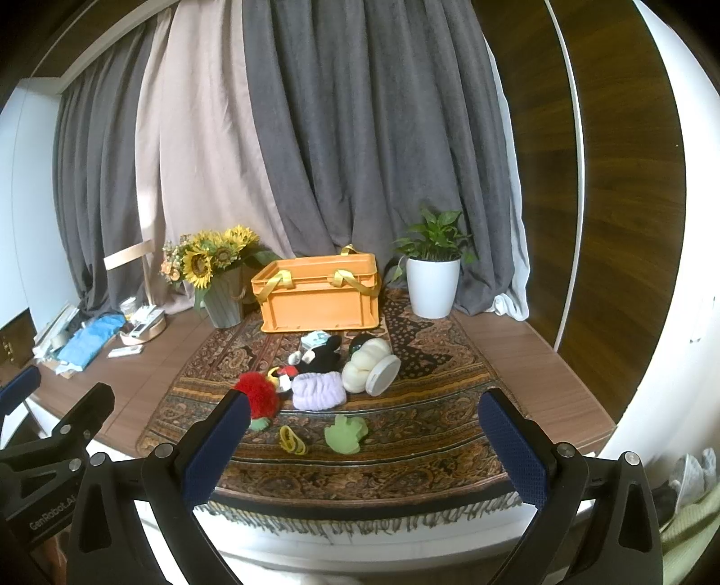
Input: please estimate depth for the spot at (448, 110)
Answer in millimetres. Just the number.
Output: 539
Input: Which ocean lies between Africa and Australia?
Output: The Indian Ocean lies between Africa and Australia.
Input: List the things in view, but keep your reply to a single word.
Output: Household-items
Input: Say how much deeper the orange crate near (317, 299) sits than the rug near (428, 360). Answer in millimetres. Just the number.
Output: 92
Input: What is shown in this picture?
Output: Robot gripper arms face a patterned rug holding a group of soft items, with a bin, plants and long curtains behind them.
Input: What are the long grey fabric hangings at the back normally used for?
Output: Blocking light and giving privacy
